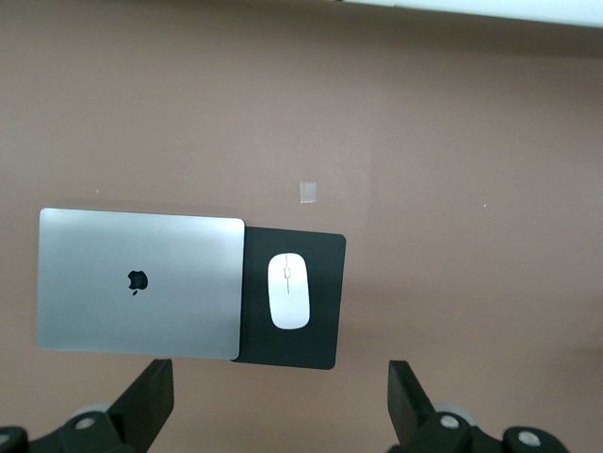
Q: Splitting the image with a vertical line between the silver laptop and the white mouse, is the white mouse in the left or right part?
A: Right
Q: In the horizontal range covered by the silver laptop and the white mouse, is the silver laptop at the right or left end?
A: Left
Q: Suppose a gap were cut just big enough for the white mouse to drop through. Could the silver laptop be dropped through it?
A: No
